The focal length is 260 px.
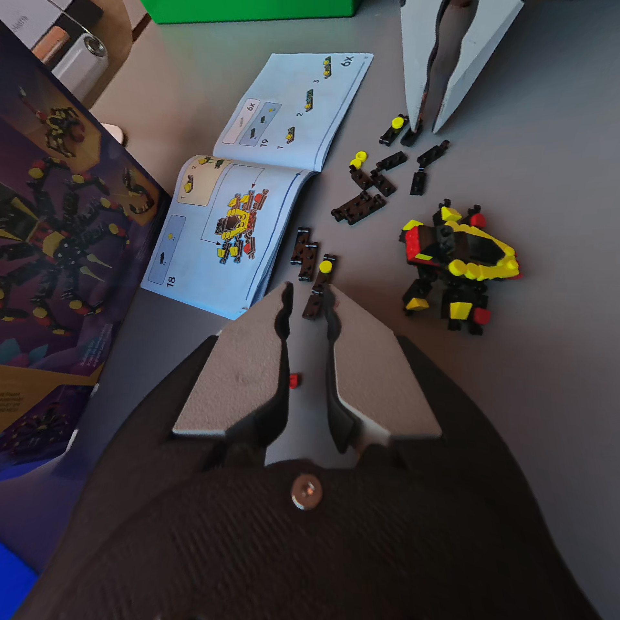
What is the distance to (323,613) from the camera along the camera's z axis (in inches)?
1.46

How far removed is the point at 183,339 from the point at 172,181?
149 millimetres

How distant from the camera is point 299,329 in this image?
0.165 m

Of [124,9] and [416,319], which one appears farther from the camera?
[124,9]

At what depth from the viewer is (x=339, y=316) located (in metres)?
0.105

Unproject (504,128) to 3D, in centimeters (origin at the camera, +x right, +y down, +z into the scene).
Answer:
(13.4, -12.5, 17.9)

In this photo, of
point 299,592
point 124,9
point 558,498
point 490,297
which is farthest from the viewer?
point 124,9

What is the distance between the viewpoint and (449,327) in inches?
5.31

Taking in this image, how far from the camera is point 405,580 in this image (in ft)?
0.131

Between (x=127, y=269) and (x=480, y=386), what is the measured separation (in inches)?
9.37

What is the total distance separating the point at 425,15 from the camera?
15.3cm

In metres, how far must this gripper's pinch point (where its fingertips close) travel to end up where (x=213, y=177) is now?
0.119

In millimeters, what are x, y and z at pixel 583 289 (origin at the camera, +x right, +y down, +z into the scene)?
(146, -11, 138)

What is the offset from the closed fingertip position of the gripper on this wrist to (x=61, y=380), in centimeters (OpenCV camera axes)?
(-15.2, 5.8, 0.7)

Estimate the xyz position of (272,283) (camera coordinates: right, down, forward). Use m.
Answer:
(-0.026, -0.018, 0.179)

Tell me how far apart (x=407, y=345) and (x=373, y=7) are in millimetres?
344

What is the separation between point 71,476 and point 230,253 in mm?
173

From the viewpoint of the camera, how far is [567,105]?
175mm

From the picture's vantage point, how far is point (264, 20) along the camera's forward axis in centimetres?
28.4

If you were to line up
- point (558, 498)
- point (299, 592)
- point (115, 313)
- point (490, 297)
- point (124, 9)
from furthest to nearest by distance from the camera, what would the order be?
point (124, 9) > point (115, 313) > point (490, 297) > point (558, 498) > point (299, 592)

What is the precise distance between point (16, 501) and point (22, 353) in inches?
4.21

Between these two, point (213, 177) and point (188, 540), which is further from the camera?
point (213, 177)

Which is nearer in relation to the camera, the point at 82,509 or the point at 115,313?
the point at 82,509

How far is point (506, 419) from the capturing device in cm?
12.7

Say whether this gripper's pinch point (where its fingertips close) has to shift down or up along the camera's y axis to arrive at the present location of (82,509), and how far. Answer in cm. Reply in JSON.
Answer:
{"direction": "down", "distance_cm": 5.4}

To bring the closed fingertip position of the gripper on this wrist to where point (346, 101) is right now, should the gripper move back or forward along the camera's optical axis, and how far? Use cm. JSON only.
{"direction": "forward", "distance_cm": 6.3}

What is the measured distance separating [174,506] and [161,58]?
441mm
